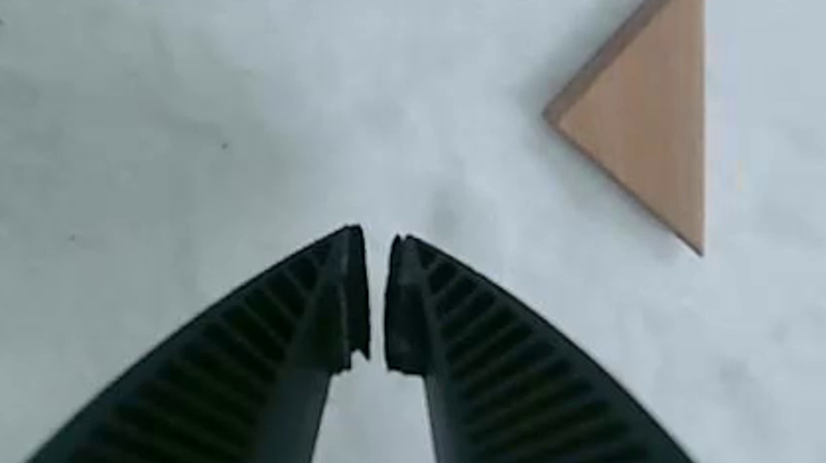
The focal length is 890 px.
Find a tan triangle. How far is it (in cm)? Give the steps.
Position in the image: (649, 105)
Edges: (549, 103), (704, 103)
Size in the image = 704 - 549 = 155 px
Physical size ≈ 2.4 cm
Depth = focal length × physical size / size in the image = 890 × 2.4 / 155 = 13.8 cm
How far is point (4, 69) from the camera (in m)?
0.150
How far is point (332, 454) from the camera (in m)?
0.164
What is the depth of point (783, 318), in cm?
15.2
